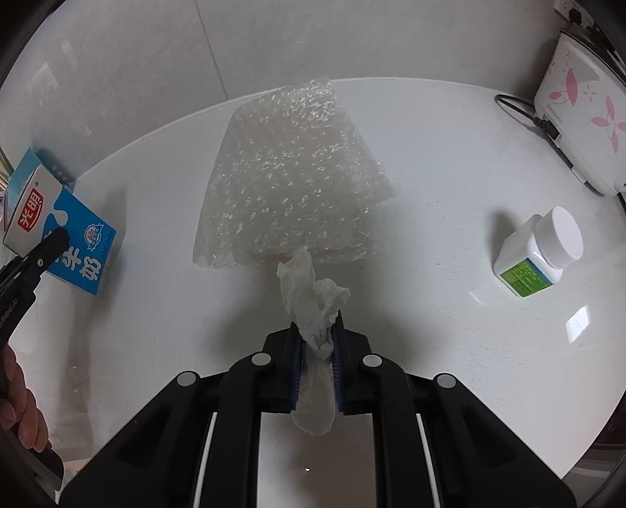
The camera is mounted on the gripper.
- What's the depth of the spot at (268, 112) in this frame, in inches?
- 7.7 in
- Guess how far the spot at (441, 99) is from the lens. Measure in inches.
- 9.3 in
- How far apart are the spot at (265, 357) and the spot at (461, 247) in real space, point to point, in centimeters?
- 15.6 cm
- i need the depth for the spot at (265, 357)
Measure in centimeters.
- 7.4 cm
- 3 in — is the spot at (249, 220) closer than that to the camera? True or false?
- false
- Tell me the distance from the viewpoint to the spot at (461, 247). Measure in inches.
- 6.3 in
